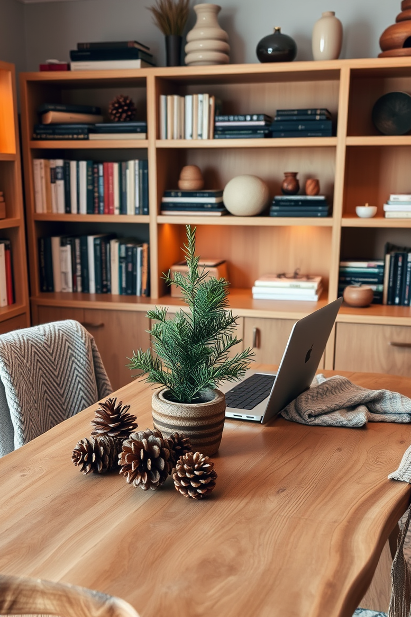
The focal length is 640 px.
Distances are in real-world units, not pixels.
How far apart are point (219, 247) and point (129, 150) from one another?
0.72m

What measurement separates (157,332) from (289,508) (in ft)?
1.37

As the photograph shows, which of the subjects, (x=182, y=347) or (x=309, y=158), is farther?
(x=309, y=158)

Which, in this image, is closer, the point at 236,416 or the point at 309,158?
the point at 236,416

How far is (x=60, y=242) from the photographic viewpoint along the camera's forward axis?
341cm

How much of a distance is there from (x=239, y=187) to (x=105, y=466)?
6.95 feet

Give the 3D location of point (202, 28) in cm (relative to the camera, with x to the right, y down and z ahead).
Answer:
(-1, -132, 308)

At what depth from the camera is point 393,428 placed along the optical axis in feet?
5.08

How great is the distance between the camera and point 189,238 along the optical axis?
130 cm

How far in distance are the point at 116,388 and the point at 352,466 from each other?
82.8 inches

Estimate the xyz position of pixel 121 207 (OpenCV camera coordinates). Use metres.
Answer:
(-0.43, -0.52, 3.31)

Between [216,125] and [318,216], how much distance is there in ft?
2.17

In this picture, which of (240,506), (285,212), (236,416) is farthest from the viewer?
(285,212)

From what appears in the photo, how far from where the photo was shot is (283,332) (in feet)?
9.87

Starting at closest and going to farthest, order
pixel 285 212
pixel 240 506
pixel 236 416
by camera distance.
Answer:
pixel 240 506, pixel 236 416, pixel 285 212

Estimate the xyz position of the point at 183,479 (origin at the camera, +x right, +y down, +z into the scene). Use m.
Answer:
(-0.04, 0.31, 1.16)

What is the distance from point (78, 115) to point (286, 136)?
108 centimetres

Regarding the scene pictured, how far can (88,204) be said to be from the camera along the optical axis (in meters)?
3.34

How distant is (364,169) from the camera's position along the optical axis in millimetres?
3247

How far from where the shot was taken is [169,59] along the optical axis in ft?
10.5

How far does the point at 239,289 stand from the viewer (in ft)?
11.6

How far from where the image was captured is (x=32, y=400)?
5.73ft

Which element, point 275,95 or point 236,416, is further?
point 275,95
